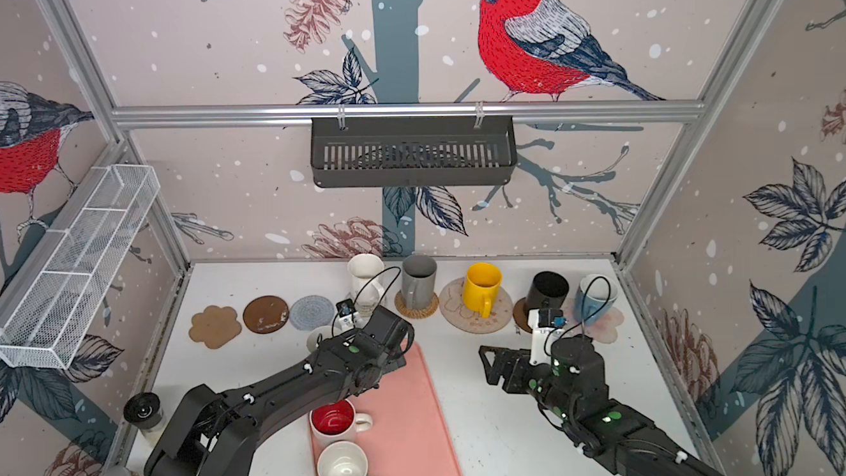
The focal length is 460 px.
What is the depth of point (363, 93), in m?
0.950
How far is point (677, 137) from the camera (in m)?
1.001
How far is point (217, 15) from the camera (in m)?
0.822
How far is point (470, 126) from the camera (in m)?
0.948
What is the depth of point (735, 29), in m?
0.840
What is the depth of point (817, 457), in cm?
70.5
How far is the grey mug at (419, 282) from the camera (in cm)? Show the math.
Opposite edges: (419, 252), (419, 312)
True size ~ 14.1 cm
Size in the image = 312 - 252 = 60 px
Depth = focal length * true size / size in the image = 460 * 14.1 / 60 = 108.1 cm
